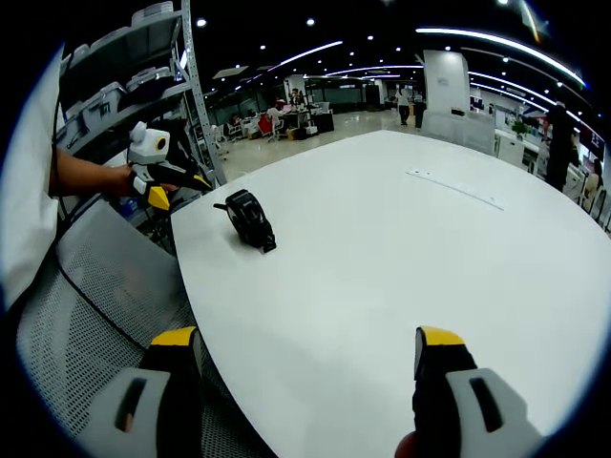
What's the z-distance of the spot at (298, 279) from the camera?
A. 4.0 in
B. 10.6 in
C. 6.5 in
B
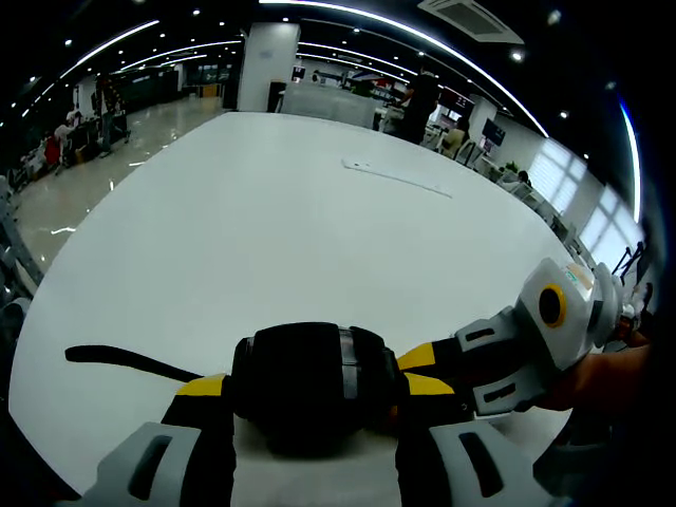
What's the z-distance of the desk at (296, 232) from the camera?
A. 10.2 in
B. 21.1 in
A
